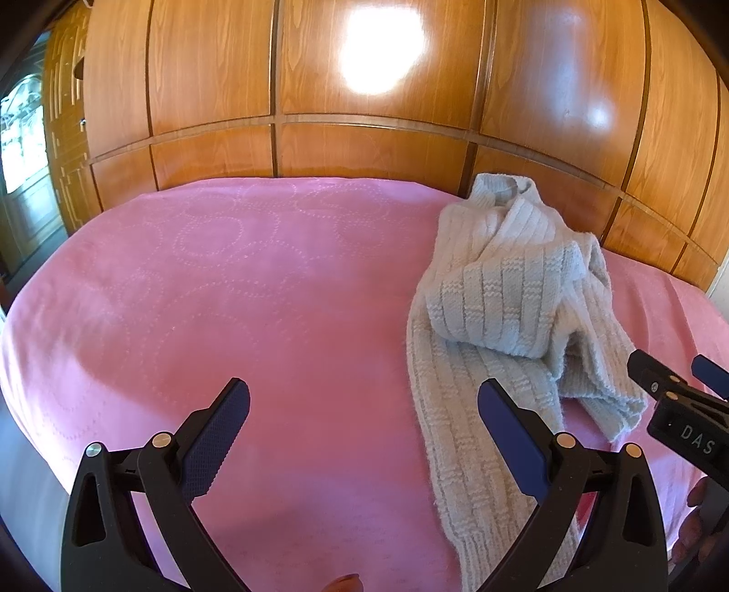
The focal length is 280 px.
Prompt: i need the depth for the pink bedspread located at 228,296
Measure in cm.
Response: I'd estimate 26.3 centimetres.

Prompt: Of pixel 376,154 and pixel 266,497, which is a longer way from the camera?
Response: The farther one is pixel 376,154.

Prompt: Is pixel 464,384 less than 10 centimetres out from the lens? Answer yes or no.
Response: no

